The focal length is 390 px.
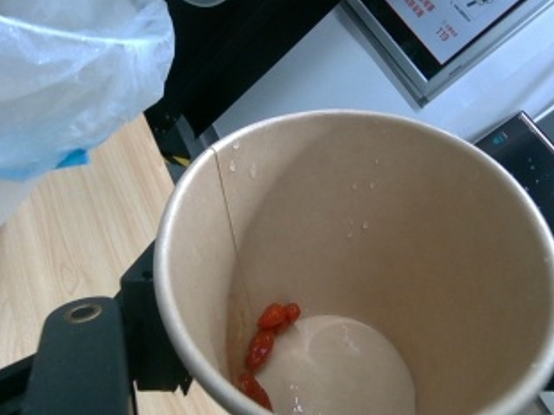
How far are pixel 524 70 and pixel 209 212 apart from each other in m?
1.486

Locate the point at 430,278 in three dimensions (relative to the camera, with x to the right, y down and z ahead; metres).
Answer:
(0.043, 0.020, 0.105)

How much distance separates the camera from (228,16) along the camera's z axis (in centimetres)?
141.9

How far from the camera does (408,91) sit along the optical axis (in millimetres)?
1384

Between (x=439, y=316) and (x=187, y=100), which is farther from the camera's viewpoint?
(x=187, y=100)

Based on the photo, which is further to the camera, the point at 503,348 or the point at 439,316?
the point at 439,316

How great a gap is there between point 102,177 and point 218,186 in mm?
443

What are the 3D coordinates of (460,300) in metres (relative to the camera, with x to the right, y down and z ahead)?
(0.045, 0.023, 0.091)

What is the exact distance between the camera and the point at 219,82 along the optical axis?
1613mm

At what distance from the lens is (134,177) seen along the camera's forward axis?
1.727ft

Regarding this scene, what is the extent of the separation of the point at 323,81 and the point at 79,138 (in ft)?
4.803

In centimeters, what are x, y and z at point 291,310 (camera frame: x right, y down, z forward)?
(0.5, 3.6, 13.5)

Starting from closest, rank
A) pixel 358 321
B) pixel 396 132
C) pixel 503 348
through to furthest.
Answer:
pixel 503 348 → pixel 396 132 → pixel 358 321

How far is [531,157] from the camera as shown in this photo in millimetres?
1481

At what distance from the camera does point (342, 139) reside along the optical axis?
99mm

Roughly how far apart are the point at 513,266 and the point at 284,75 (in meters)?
1.722

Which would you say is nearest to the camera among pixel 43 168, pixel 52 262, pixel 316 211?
pixel 316 211

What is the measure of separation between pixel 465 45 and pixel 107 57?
4.522 ft

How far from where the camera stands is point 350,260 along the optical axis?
128 millimetres

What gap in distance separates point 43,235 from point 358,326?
350mm

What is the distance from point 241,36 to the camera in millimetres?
1431

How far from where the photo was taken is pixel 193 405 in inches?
15.23

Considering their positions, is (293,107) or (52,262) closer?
(52,262)
